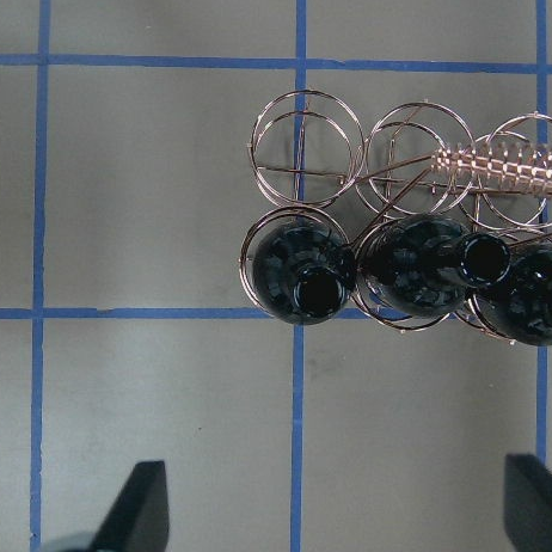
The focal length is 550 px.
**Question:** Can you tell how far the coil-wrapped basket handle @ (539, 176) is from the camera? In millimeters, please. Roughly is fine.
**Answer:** 209 mm.

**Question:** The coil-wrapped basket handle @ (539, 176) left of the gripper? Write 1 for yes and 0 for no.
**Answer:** 0

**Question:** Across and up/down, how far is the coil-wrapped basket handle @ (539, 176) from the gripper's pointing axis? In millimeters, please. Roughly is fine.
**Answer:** 82 mm right, then 88 mm up.

